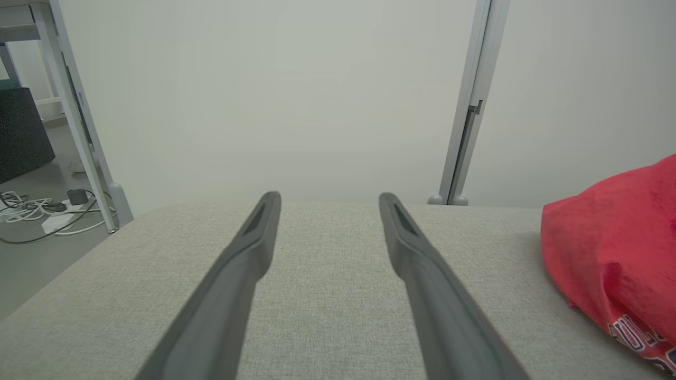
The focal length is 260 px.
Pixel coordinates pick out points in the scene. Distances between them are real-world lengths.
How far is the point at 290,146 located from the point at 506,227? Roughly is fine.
approx. 20 in

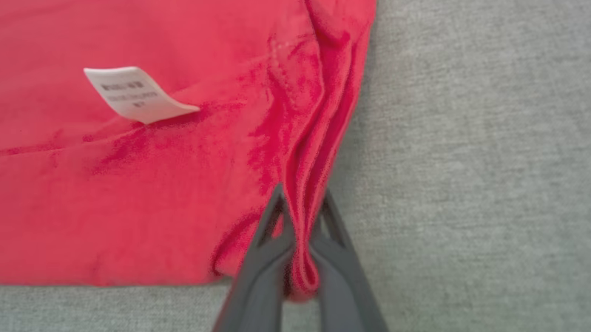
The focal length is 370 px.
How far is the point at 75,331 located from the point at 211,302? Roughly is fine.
approx. 2 in

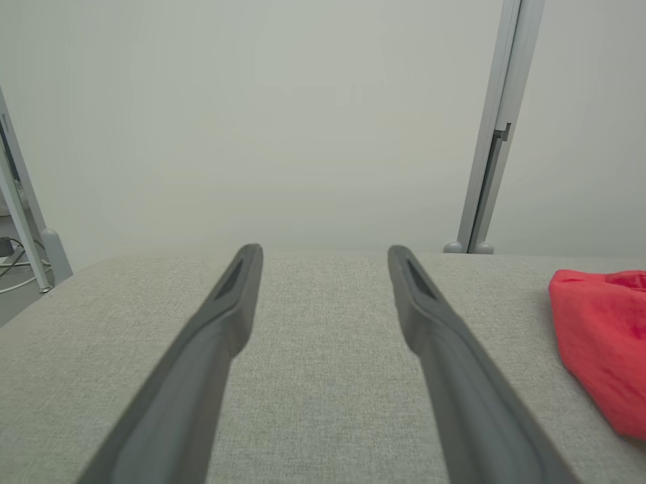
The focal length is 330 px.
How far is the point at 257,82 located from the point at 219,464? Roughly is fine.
approx. 24 in

